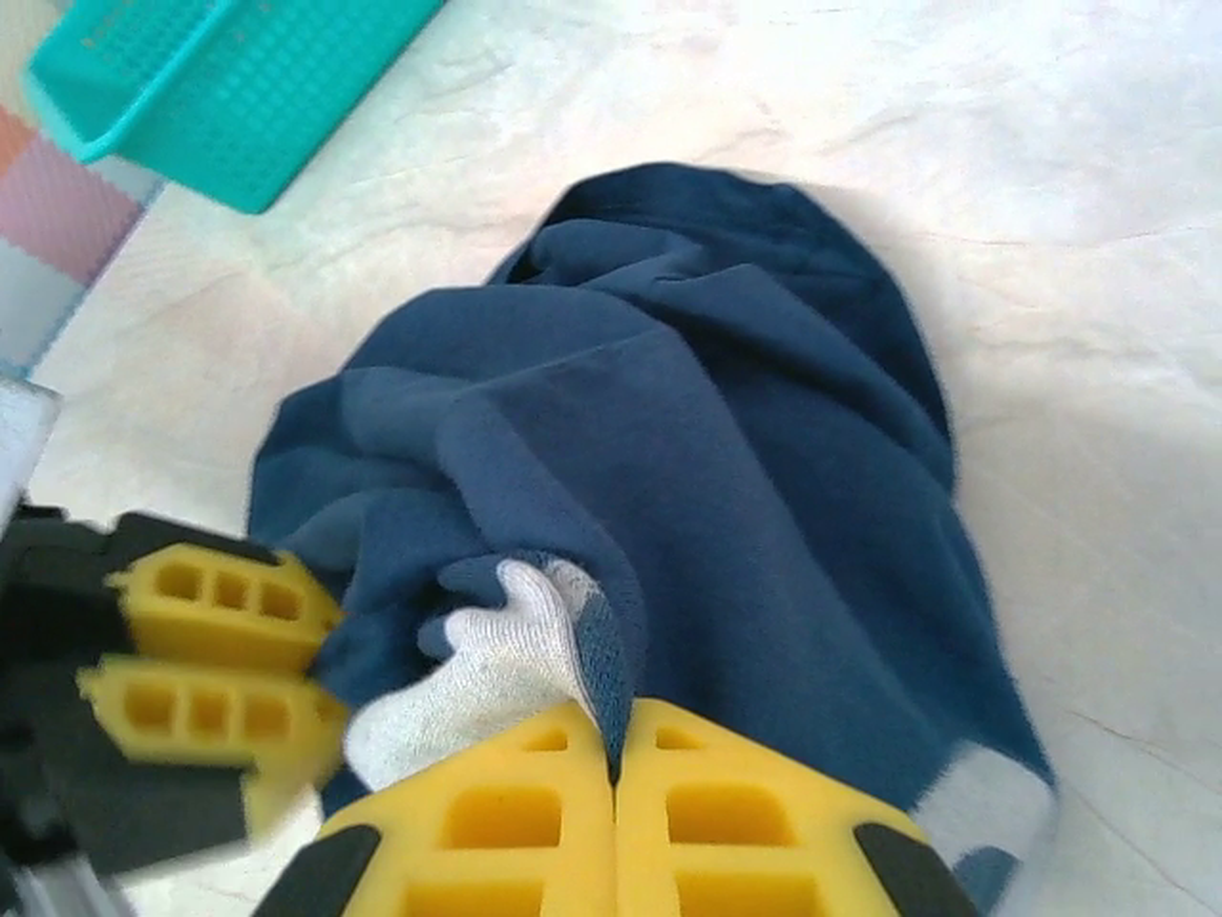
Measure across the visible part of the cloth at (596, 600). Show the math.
True span ≈ 17.5 cm
Edges: (324, 680), (951, 498)
Span in pixels = √((951 − 324)² + (680 − 498)²) = 653 px
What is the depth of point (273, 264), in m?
0.484
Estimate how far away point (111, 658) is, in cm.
16.7
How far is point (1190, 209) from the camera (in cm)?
23.5
